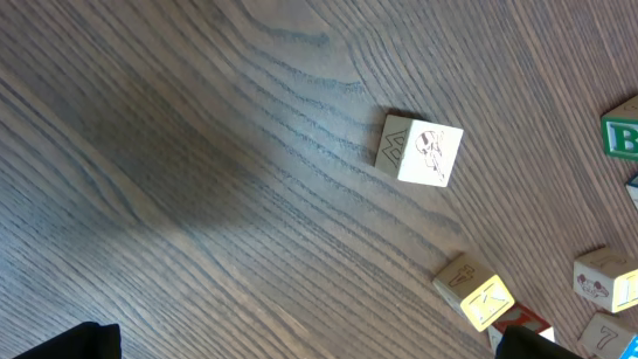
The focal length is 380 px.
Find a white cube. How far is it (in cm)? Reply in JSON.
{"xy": [421, 144], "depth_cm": 18.7}
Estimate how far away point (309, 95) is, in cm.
19.6
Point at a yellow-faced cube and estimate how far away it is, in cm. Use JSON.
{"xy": [470, 285], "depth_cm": 22.8}
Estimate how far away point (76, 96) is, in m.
0.173
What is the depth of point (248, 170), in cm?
20.2
